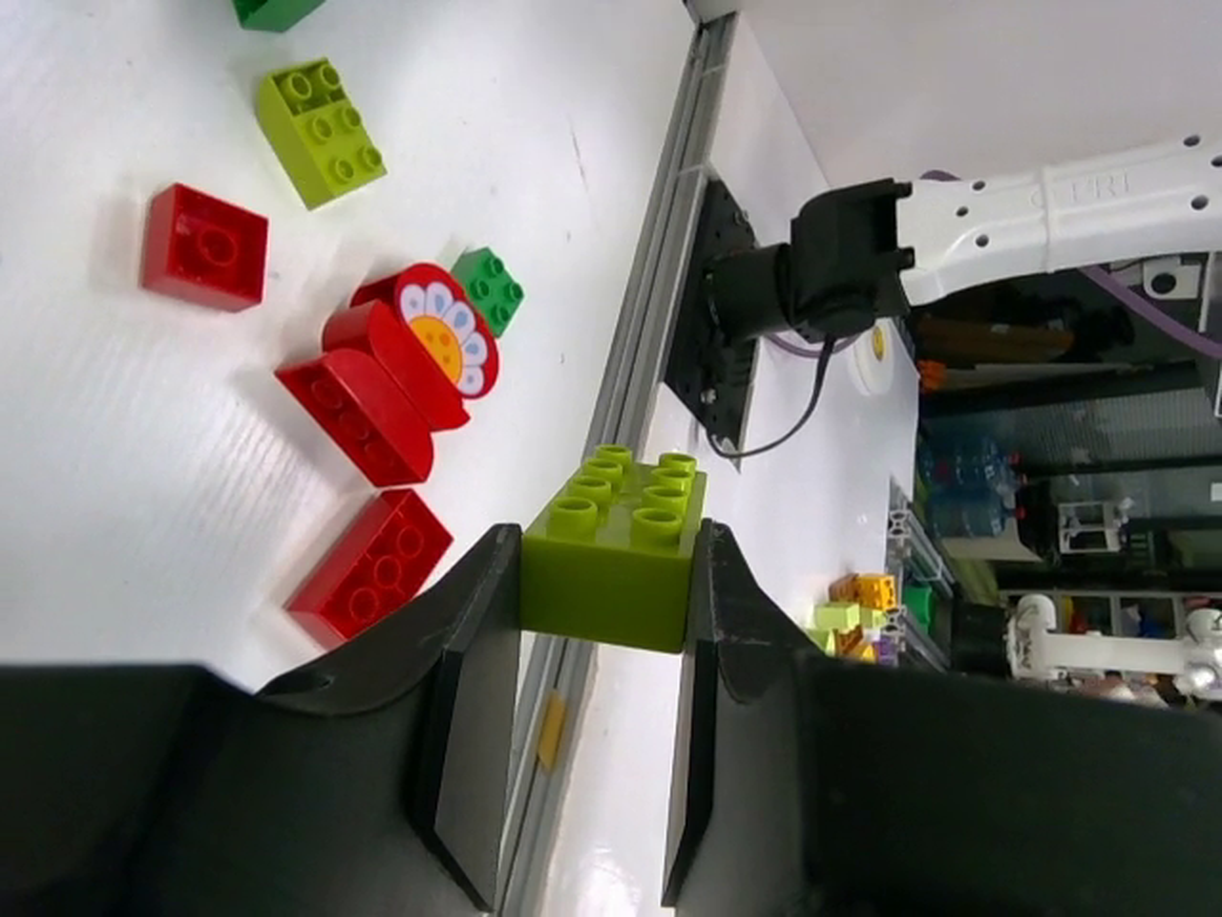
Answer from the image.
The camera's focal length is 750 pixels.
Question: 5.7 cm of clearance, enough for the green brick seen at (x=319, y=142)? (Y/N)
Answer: Y.

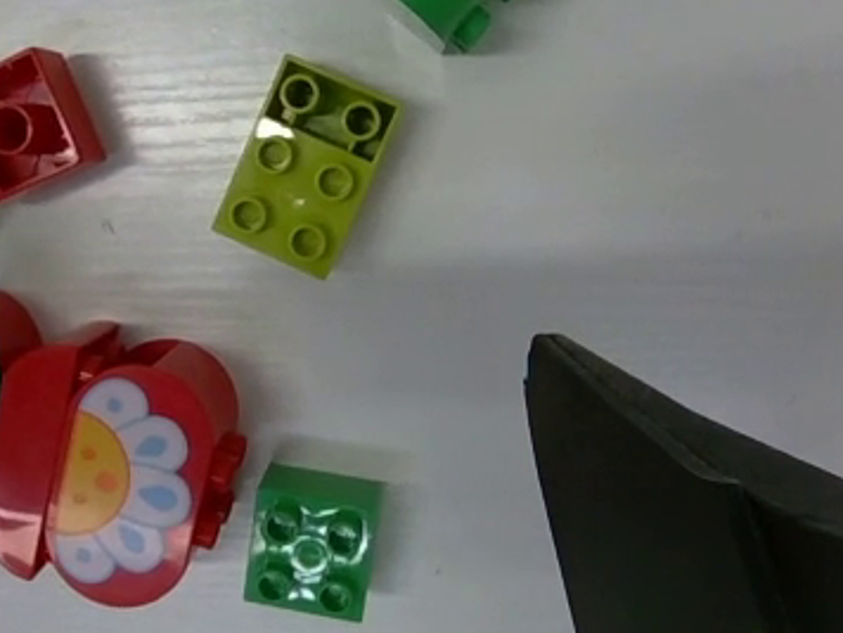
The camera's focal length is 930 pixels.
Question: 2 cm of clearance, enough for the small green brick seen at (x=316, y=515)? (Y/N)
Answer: N.

